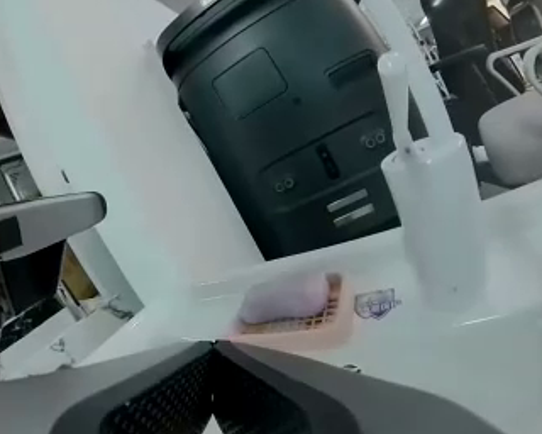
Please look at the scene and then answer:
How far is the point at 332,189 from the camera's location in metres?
0.62

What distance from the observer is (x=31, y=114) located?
89.8 cm

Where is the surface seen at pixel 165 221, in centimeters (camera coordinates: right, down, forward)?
(-20.6, 0.8, 46.9)

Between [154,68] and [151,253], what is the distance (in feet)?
1.50

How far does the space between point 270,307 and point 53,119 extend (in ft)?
1.96

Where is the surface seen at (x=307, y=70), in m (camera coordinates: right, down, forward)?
(0.092, -0.330, 0.541)

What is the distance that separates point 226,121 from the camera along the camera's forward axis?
609 millimetres

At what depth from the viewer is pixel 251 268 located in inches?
13.82

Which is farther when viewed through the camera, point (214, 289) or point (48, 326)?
point (48, 326)

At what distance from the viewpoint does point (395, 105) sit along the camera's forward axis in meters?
0.12

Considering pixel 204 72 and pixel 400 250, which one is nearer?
pixel 400 250

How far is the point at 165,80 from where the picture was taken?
557 mm

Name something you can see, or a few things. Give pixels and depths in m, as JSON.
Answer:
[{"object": "soap", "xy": [283, 297], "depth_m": 0.245}]

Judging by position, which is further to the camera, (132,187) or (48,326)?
(48,326)

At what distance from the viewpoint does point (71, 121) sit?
41.0 cm

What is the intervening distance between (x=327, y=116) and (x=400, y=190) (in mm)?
461

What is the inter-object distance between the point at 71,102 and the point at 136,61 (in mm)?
193

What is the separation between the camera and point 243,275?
0.35m
